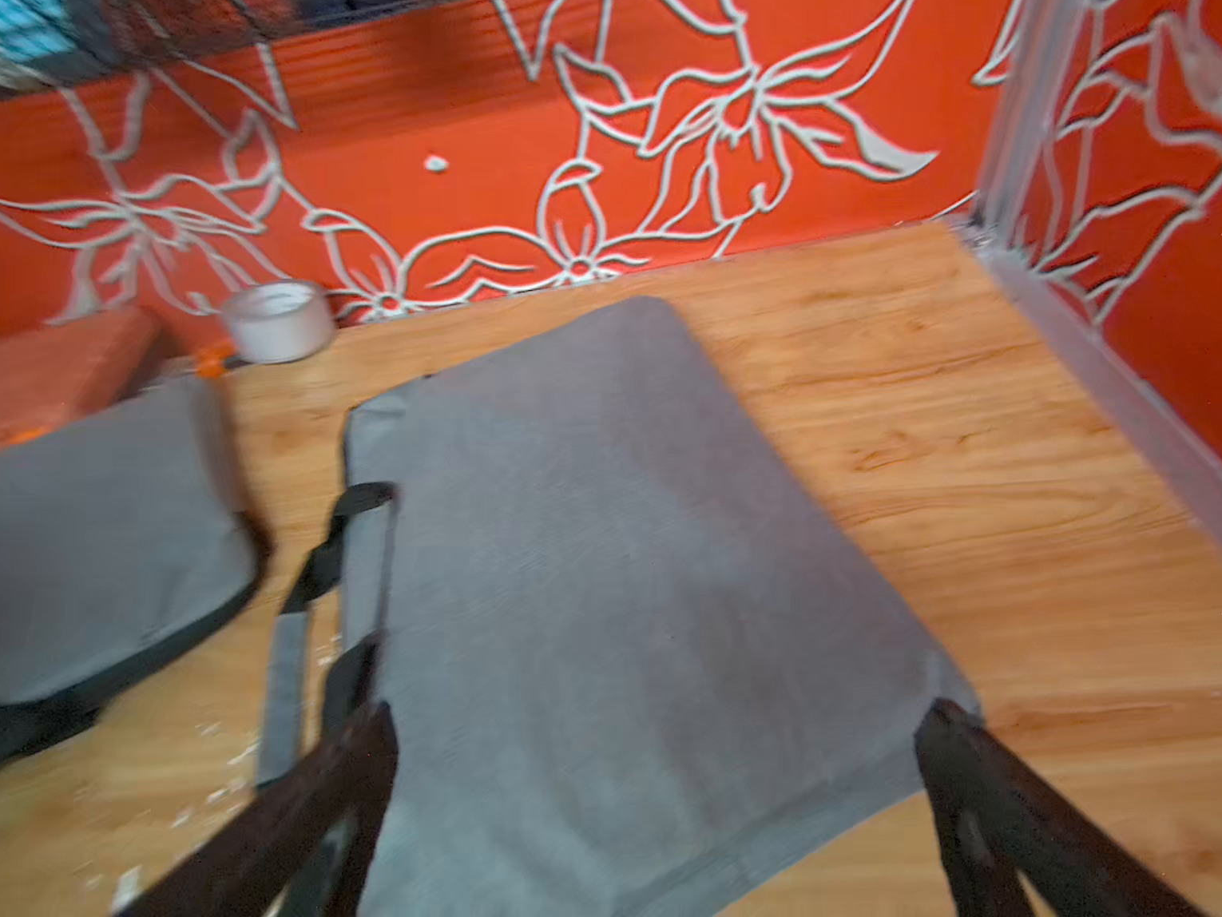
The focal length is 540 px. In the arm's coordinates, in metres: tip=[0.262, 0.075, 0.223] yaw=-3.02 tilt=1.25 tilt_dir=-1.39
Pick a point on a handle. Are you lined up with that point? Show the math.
Handle: at (291, 688)
Spot straight below the gripper: (749, 901)
Gap right in the picture ≈ -0.283 m
Gap up in the picture ≈ 0.103 m
Picture right, in the arm's axes = (cos(yaw), sin(yaw)) = (cos(-3.02), sin(-3.02)) = (-0.993, -0.121)
Picture up, in the arm's axes = (-sin(yaw), cos(yaw)) = (0.121, -0.993)
Move = gap right × picture right + gap up × picture up = -0.283 × (-0.993, -0.121) + 0.103 × (0.121, -0.993) = (0.293, -0.068) m
Target = tip + move = (0.262, 0.075) + (0.293, -0.068) = (0.555, 0.007) m
Length of the move = √(0.293² + (-0.068)²) = 0.301 m
Lined up (within 0.02 m)? 0.301 ≥ 0.02, so no
